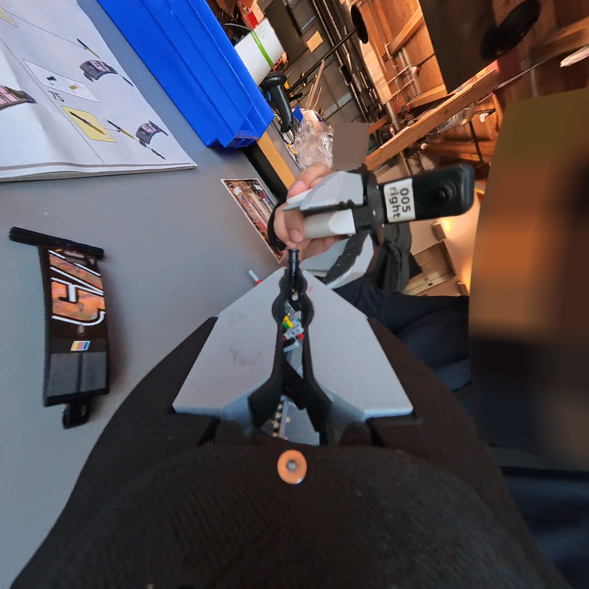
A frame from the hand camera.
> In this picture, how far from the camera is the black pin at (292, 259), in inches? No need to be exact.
roughly 5 in
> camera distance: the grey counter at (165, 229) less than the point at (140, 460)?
nope
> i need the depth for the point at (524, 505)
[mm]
roughly 216 mm
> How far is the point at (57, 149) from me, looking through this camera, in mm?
roughly 167 mm
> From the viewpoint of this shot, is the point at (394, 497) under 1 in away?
nope
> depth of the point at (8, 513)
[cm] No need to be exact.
roughly 9 cm
